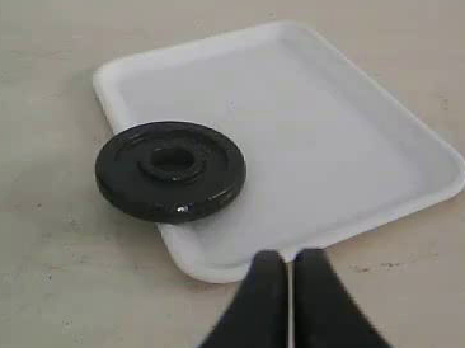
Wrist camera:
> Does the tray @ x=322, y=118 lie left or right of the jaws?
I'd say right.
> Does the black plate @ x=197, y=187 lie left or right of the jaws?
I'd say left.
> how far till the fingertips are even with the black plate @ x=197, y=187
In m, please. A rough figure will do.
It's 0.24 m.
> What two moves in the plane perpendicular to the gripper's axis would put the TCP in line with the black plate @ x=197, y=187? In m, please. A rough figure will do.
It's 0.05 m left and 0.10 m down in the gripper's frame.
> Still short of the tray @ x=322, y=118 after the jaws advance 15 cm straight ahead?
Yes
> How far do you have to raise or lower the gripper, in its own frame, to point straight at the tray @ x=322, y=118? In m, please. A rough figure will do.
In gripper coordinates, the vertical correction needed to align with the tray @ x=322, y=118 is 0.09 m down.
